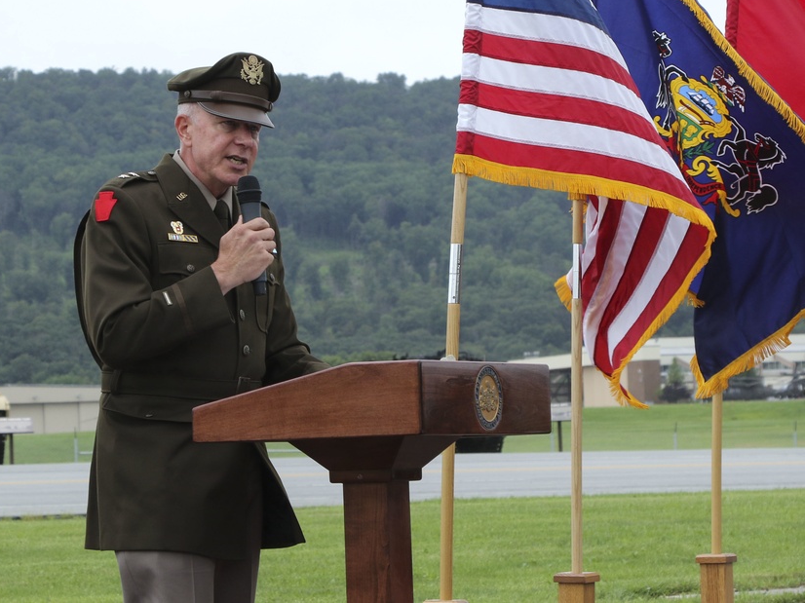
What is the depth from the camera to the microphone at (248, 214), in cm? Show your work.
Opposite edges: (247, 175), (255, 293)
True size across the view ≈ 28.6 cm
Size in pixels = √((255 - 247)² + (293 - 175)²) = 118 px
Focal length ≈ 2890 px
Depth = focal length · true size / size in pixels = 2890 · 28.6 / 118 = 700.5 cm
